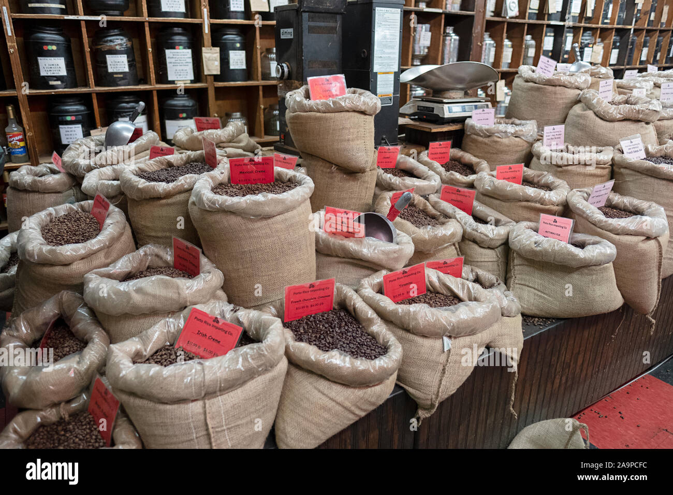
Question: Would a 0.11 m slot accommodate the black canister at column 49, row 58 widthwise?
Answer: No

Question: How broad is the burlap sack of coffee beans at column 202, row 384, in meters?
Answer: 0.36 m

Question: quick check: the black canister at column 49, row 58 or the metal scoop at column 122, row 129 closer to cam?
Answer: The closer one is the metal scoop.

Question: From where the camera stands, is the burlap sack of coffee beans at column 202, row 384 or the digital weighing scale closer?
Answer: It looks like the burlap sack of coffee beans is nearer.

